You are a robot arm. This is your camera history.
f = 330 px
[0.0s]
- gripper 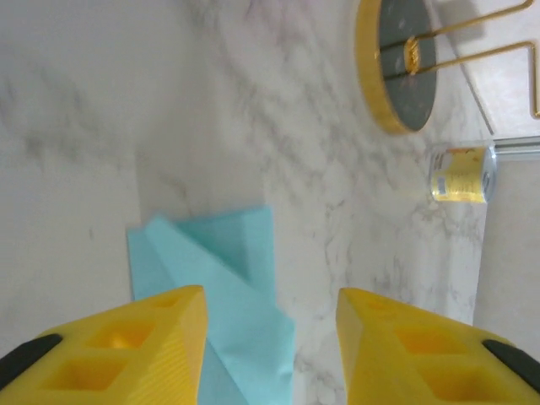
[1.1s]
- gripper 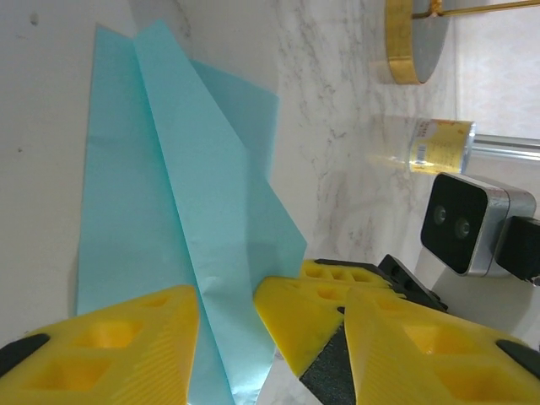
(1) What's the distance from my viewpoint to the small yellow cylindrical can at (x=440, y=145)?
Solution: 403 millimetres.
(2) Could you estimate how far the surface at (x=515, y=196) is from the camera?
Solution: 135 millimetres.
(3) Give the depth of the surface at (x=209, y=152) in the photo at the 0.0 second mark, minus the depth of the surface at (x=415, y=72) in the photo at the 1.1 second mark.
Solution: -111 millimetres.
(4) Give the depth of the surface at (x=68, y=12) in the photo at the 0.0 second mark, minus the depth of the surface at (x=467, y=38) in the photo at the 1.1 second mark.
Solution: -371 millimetres.
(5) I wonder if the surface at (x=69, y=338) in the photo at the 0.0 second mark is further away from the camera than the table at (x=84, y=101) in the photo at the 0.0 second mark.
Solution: No.
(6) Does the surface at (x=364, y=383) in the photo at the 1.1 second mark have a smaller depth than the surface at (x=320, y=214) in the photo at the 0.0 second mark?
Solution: Yes.
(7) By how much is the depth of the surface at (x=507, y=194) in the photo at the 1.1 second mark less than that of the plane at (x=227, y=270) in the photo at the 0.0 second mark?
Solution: 45 millimetres.
